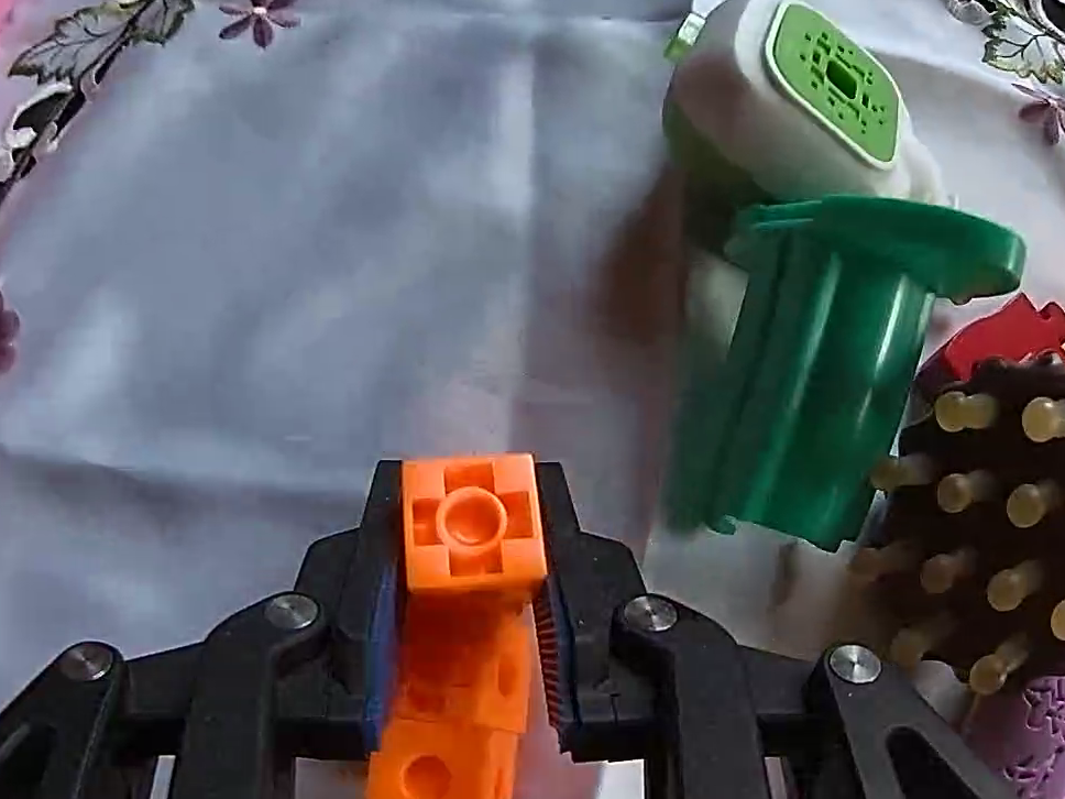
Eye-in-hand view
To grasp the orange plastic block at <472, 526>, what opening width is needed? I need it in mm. approximately 20 millimetres
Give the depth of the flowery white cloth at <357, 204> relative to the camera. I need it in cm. approximately 16.4 centimetres
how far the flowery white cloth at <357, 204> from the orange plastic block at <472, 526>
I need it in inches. approximately 3.7 inches
